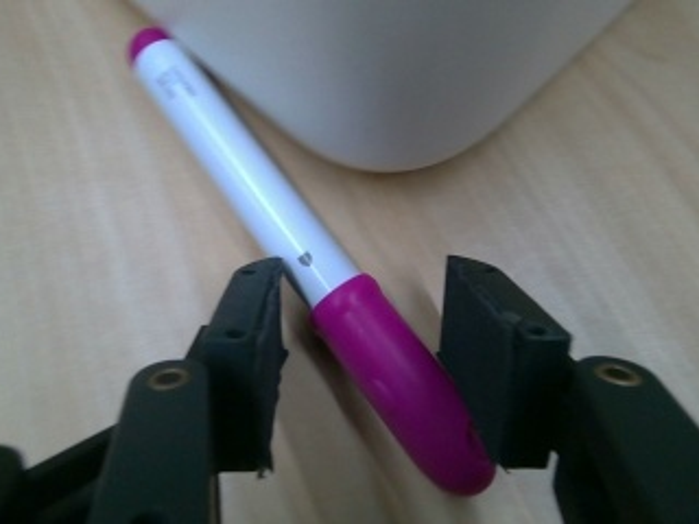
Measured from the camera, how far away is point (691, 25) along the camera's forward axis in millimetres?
144

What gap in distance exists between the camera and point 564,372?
0.07 m

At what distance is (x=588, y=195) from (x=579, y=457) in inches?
3.12

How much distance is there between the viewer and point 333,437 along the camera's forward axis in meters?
0.10

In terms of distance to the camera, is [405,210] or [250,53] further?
[405,210]

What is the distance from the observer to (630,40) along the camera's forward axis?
5.56 inches

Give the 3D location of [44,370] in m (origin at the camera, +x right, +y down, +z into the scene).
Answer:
(-0.070, 0.025, 0.104)

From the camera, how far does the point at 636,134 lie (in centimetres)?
13.1

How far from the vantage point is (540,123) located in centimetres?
13.1

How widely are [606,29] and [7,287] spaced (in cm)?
17.7

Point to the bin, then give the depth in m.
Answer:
(385, 75), 0.085 m

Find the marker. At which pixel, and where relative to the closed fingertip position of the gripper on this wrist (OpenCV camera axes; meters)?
[265,206], offset (-0.022, -0.021, -0.005)

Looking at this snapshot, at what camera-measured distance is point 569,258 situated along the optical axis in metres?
0.12

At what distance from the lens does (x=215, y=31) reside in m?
0.10

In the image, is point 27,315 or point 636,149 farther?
point 636,149

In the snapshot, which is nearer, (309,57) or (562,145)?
(309,57)

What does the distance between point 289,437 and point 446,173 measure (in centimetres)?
7.6

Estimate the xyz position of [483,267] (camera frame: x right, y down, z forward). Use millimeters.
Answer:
(24, 1, 87)

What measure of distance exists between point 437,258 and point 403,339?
0.115 feet
